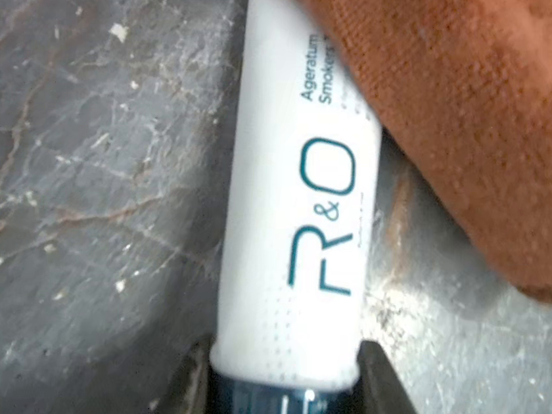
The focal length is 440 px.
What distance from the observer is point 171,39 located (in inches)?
4.45

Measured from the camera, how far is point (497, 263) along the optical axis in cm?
10.7

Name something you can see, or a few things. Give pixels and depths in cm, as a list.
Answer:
- toothpaste tube (292, 223): 9.1 cm

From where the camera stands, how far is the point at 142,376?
103 mm

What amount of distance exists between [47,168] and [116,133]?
0.055ft

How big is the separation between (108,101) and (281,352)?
2.70 inches

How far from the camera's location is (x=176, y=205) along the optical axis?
0.11 metres

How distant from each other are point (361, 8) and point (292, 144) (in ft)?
0.11

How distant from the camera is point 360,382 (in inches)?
3.59

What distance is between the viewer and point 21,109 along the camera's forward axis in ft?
0.34

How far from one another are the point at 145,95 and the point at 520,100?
3.40 inches

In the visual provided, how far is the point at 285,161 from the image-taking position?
3.71 inches

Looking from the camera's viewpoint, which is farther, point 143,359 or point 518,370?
point 518,370

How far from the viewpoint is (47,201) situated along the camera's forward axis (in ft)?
0.33

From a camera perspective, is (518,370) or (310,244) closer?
(310,244)

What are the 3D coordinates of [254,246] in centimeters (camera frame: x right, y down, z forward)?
(-0.4, 0.7, 9.2)

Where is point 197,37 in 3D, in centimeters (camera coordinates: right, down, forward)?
(-2.1, -4.3, 11.5)
